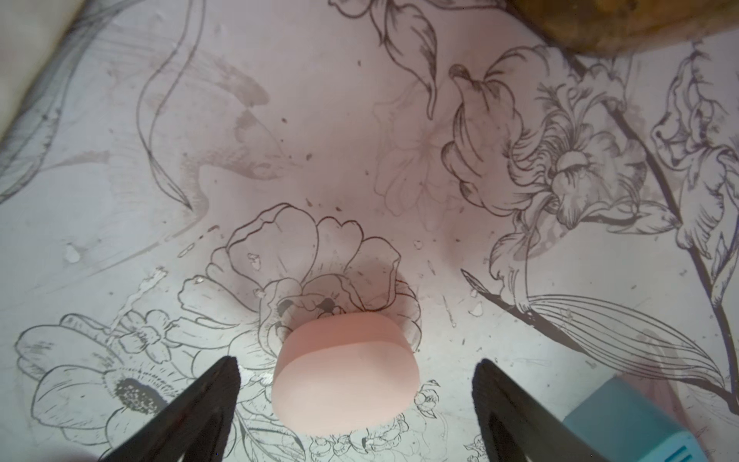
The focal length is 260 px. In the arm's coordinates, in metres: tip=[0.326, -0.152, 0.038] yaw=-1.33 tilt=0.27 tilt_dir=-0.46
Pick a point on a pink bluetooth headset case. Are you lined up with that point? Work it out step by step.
Pink bluetooth headset case: pixel (346, 371)
Going straight down, the gripper lands at: (356, 366)
Error right in the picture ≈ -0.004 m
Error up in the picture ≈ -0.001 m
Picture right, in the arm's axes = (cos(yaw), sin(yaw)) = (cos(-1.33), sin(-1.33)) = (0.238, -0.971)
Picture up, in the arm's axes = (-sin(yaw), cos(yaw)) = (0.971, 0.238)
Move = error right * picture right + error up * picture up = -0.004 * (0.238, -0.971) + (-0.001) * (0.971, 0.238) = (-0.002, 0.004) m
Target = tip + move = (0.326, -0.152) + (-0.002, 0.004) = (0.324, -0.148) m
Distance to move = sqrt((-0.002)^2 + 0.004^2) = 0.004 m
Lined up (within 0.02 m)? 0.004 < 0.02, so yes
